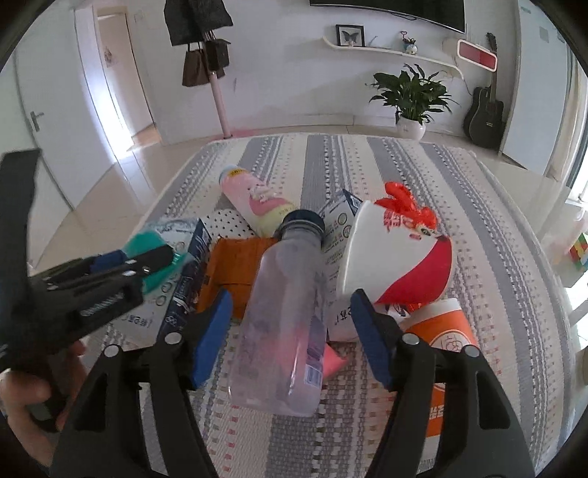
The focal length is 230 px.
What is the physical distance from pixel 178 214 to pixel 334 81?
1.459m

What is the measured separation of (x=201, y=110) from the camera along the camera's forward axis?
1.430 metres

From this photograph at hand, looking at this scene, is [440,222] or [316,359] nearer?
[316,359]

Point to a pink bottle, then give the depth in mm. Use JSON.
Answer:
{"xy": [254, 202], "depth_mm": 242}

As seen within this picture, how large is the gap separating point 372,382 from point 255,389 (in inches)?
4.31

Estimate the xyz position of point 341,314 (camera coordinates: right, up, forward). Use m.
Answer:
(0.035, -0.055, 0.158)

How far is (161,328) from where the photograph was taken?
14.7cm

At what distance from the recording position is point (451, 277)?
12.2 centimetres

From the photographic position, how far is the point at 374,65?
3.655ft

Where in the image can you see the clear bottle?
[283, 313]

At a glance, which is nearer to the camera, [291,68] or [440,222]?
[440,222]

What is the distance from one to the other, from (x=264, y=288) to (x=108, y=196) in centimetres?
179.2

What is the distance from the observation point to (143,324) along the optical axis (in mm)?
148

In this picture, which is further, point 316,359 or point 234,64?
point 234,64

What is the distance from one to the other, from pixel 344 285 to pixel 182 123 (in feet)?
6.292

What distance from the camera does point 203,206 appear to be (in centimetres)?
32.3

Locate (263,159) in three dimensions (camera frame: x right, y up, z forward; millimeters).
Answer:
(-55, 147, 397)

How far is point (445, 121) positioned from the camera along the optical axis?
130.2 centimetres

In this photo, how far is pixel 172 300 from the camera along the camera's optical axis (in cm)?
16.7
